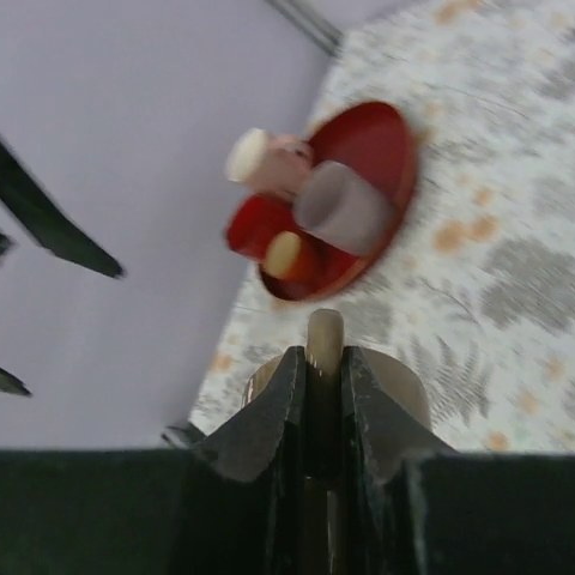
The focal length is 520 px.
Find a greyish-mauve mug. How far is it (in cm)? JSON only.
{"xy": [343, 210], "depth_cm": 56.6}
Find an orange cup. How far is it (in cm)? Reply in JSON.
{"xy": [290, 264], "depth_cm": 65.4}
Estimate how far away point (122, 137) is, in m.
0.756
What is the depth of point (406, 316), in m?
0.557
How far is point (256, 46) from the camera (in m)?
0.855
